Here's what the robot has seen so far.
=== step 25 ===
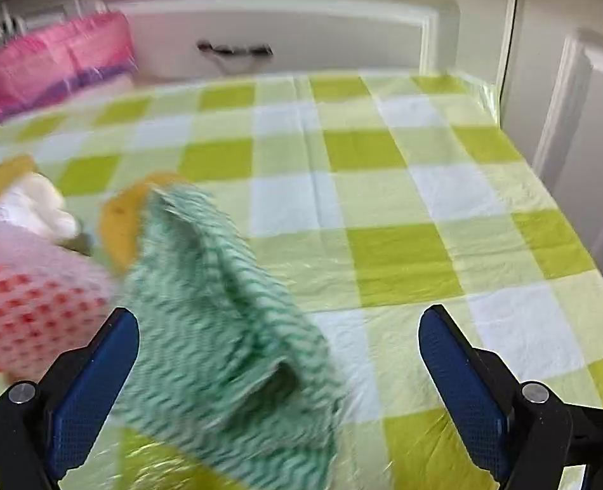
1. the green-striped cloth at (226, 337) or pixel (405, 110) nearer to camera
green-striped cloth at (226, 337)
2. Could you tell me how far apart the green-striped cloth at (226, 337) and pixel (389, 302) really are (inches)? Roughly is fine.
3
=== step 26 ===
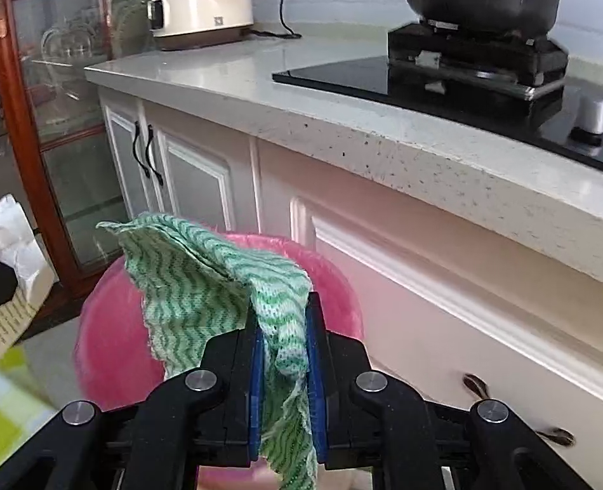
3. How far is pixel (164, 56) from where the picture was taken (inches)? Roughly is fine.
33
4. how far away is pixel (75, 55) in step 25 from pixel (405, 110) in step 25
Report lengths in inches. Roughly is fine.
16
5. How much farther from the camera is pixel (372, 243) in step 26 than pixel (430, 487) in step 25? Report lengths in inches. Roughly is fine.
9
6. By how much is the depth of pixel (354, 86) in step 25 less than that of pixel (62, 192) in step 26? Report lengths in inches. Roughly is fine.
30
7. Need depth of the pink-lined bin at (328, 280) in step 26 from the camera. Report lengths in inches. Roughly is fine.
14
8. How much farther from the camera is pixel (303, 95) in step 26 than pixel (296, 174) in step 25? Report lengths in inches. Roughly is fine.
4
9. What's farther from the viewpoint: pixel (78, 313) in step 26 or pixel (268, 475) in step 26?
pixel (78, 313) in step 26
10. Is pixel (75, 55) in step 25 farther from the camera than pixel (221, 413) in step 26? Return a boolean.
True
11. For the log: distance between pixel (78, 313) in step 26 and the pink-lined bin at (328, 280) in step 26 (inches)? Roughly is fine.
48
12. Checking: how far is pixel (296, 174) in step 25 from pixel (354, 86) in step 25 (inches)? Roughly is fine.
6
